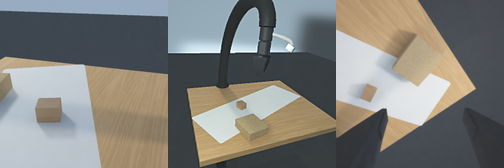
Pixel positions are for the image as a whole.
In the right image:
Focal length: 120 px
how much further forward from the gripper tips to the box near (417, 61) 0.234m.
